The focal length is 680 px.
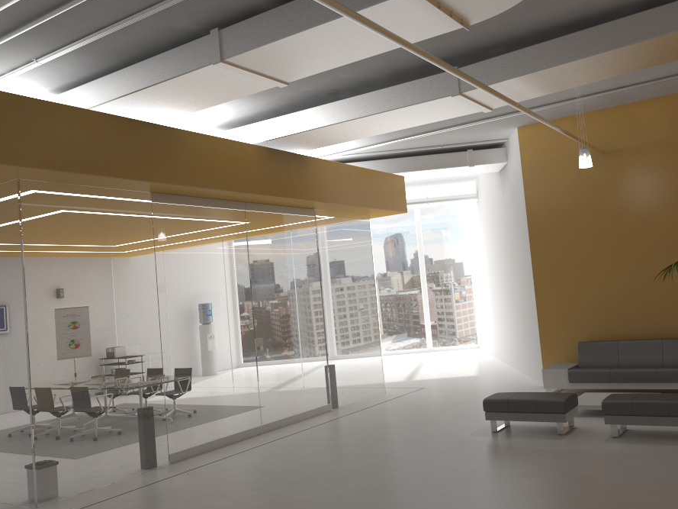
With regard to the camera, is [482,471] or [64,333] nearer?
[482,471]

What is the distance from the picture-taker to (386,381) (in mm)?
13903

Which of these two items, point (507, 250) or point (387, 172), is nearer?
point (387, 172)

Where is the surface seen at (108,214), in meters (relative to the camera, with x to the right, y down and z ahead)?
(-2.63, -0.46, 7.72)

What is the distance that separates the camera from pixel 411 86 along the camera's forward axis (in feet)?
26.6

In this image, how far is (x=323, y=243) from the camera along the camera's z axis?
11.2 metres

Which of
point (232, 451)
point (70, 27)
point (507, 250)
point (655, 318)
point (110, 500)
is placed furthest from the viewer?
point (507, 250)

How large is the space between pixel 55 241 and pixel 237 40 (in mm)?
2905

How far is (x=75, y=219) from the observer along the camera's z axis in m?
7.36

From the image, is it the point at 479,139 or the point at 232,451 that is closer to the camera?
the point at 232,451

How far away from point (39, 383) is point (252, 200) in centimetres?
391

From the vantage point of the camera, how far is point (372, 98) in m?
8.41

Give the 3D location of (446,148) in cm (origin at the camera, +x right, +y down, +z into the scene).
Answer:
(209, -206, 1312)

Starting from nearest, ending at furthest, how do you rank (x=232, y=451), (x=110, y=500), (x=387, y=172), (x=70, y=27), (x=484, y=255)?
(x=70, y=27)
(x=110, y=500)
(x=232, y=451)
(x=387, y=172)
(x=484, y=255)

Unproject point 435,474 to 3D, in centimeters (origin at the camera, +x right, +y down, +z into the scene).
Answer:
(95, 215, 665)

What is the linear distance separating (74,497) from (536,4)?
680cm

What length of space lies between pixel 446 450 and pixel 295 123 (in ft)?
15.1

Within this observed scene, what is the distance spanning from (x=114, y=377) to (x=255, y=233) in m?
3.11

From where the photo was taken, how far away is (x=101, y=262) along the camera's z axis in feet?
24.8

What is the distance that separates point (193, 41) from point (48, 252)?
2659 millimetres

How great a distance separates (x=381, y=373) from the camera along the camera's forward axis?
1232 cm

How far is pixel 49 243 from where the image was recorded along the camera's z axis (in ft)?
23.2

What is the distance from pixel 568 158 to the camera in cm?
1137
